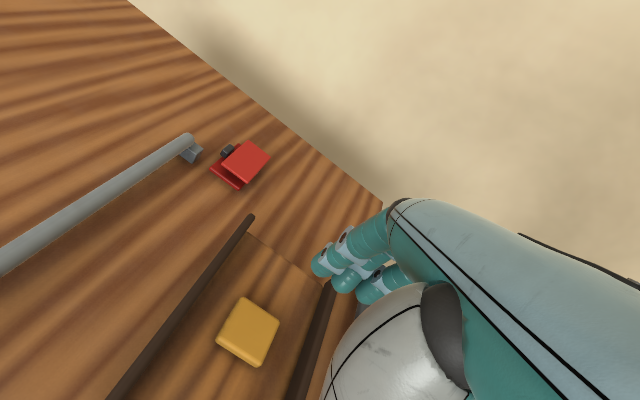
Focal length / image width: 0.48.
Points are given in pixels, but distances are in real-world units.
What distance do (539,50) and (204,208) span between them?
0.80 meters

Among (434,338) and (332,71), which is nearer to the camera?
(434,338)

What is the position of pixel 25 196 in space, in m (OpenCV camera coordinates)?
(-0.292, -0.003, 0.312)

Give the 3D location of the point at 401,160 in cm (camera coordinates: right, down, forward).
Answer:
(24.9, -12.1, 96.0)

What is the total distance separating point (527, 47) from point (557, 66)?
8.3cm

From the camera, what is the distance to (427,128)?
0.89m

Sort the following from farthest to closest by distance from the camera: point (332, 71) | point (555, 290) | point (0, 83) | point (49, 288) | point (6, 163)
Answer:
point (332, 71) → point (0, 83) → point (6, 163) → point (49, 288) → point (555, 290)

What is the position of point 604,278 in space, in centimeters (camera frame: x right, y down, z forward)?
(6.0, 1.7, 6.6)

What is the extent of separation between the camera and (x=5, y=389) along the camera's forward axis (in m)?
0.23

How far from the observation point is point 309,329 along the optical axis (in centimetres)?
34.8

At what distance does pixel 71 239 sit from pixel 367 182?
32.85 inches

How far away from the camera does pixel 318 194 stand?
0.58 m

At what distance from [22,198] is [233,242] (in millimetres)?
208

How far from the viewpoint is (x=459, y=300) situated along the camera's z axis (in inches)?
3.15

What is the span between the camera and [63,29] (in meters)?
0.47

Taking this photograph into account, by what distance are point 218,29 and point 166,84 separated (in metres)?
0.47

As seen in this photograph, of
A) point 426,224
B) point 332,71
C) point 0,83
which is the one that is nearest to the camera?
point 426,224

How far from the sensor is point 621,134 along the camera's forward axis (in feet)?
2.51

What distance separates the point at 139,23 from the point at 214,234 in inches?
18.10

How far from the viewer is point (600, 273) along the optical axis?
0.226 ft

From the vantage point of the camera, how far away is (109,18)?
1.791 ft

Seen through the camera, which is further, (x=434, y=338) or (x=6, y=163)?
(x=6, y=163)

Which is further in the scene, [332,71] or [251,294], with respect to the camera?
[332,71]
